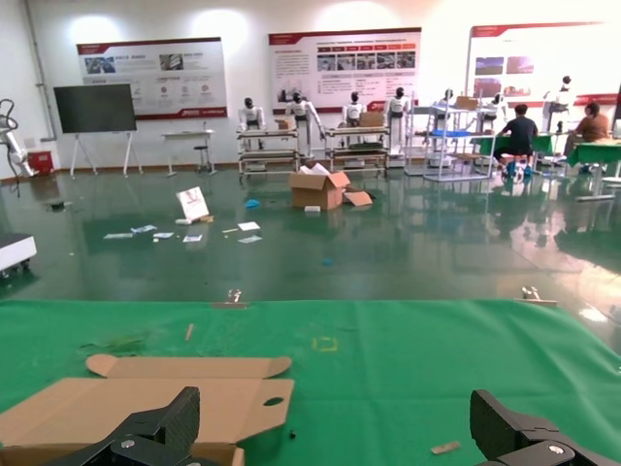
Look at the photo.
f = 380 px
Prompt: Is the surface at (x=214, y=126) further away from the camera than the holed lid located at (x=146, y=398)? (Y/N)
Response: Y.

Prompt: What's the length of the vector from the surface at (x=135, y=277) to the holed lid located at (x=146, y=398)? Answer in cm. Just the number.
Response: 266.0

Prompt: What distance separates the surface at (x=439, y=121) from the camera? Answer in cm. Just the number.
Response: 621.0

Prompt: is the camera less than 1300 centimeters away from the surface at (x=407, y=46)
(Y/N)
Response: Y.

